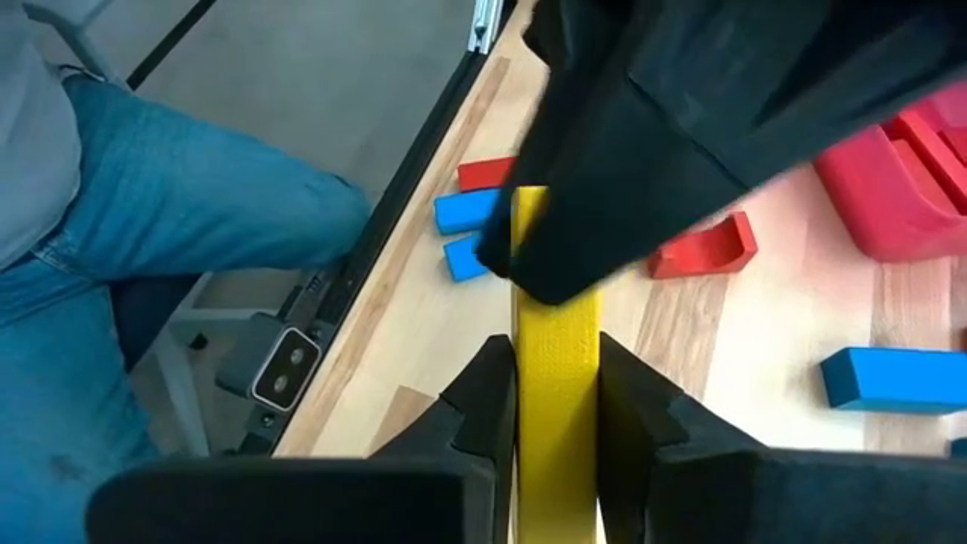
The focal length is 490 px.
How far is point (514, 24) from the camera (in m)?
0.449
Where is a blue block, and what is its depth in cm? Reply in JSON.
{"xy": [881, 378], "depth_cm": 25.9}
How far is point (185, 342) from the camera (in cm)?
119.7
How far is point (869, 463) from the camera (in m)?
0.035
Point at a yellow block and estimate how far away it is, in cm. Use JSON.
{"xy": [555, 331], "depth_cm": 8.6}
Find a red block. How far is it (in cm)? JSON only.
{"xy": [716, 250], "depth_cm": 31.7}
